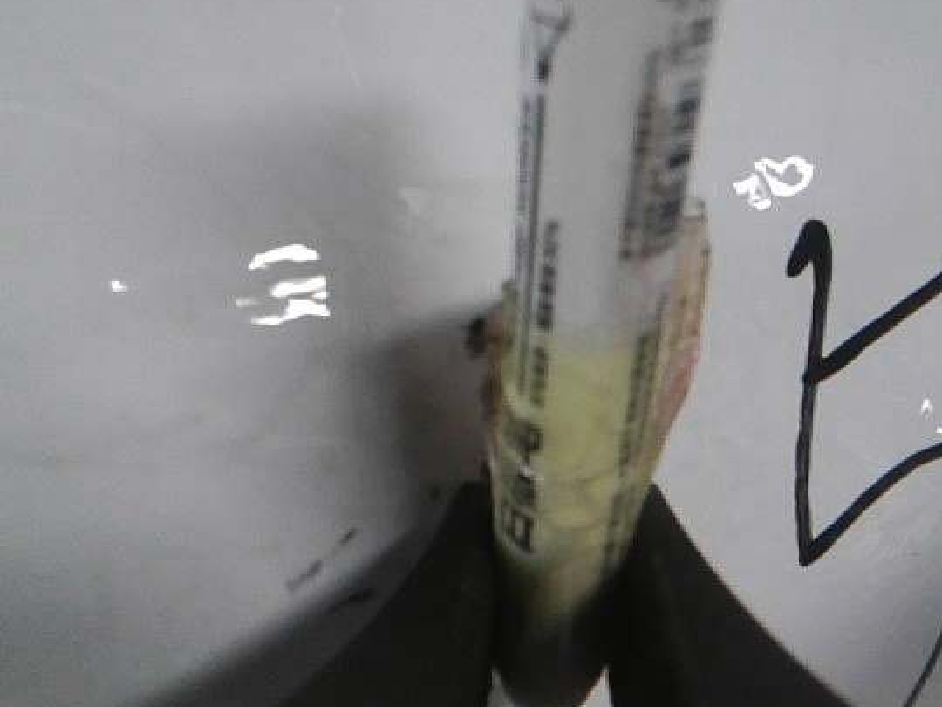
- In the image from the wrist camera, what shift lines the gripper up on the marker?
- 0.003 meters right, 0.045 meters up
